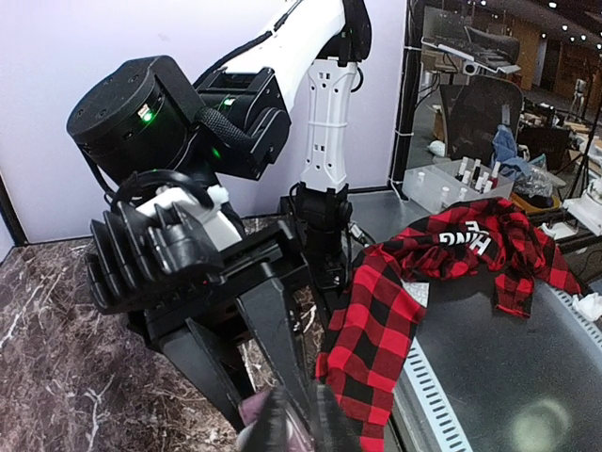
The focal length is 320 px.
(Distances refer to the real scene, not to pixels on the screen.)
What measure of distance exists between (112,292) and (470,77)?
2.981ft

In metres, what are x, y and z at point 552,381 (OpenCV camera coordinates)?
(0.388, 0.230, 0.335)

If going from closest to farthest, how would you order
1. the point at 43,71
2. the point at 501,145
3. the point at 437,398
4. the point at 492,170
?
1. the point at 437,398
2. the point at 43,71
3. the point at 492,170
4. the point at 501,145

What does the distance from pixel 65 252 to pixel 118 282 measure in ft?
2.276

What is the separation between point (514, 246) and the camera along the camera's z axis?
0.503 m

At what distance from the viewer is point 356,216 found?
2.287 ft

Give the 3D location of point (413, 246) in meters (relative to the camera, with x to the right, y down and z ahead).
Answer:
(0.199, 0.031, 0.510)

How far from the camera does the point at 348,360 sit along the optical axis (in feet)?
1.198

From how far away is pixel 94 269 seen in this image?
0.242 ft

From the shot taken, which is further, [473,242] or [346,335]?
[473,242]

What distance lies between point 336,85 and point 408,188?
43.8cm

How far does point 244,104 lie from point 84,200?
647mm

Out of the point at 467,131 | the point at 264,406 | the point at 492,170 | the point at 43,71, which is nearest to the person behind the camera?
the point at 264,406

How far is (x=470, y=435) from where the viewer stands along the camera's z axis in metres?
0.298

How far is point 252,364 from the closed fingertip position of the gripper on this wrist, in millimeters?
344

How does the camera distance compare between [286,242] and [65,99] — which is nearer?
[286,242]

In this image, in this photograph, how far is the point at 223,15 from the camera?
1.678ft

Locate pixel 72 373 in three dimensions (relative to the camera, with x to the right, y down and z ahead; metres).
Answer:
(-0.325, 0.214, 0.365)

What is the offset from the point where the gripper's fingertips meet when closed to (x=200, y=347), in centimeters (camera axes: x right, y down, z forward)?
(-4.4, 0.0, 4.3)

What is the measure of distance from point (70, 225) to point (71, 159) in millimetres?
187

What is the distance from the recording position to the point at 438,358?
0.398 metres

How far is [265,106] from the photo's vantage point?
0.233 meters

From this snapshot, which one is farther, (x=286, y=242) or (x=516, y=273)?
(x=516, y=273)

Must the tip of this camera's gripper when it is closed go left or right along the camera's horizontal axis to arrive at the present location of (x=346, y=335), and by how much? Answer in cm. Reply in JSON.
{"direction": "right", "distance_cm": 6.5}

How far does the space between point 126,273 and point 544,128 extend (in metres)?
3.624

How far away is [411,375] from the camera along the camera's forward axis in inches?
14.97

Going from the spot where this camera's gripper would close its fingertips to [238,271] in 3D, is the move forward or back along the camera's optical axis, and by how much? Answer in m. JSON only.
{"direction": "forward", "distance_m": 0.063}
